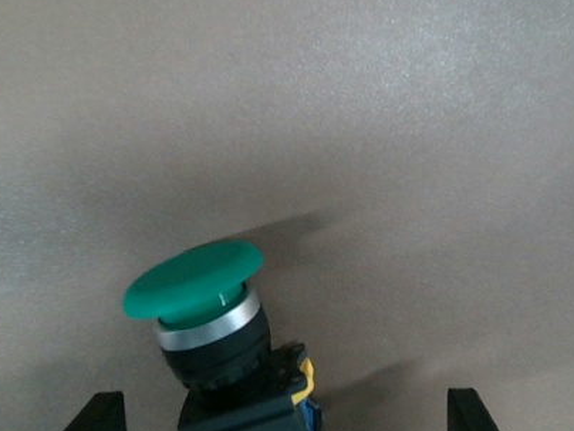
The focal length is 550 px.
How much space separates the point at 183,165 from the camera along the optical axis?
164 mm

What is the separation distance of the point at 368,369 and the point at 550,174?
82mm

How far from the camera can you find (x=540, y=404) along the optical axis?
0.171 metres

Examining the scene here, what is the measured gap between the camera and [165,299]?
0.146m

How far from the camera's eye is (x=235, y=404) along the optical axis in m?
0.151

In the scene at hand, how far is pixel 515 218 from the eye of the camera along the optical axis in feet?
0.531

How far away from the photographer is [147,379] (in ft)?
0.578

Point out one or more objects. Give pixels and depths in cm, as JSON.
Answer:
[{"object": "button", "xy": [226, 390], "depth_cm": 15.1}]

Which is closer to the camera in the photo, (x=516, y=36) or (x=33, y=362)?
(x=516, y=36)

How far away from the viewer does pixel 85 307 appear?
17.3cm

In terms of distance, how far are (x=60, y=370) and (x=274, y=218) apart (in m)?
0.083

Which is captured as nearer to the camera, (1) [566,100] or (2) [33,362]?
(1) [566,100]

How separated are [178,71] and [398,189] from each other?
73mm

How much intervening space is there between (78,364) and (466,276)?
0.123m

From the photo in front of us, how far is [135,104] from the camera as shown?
0.528 feet

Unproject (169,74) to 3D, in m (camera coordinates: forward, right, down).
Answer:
(0.159, -0.033, -0.040)

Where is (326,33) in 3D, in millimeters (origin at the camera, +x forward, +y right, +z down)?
(155, 11, -52)
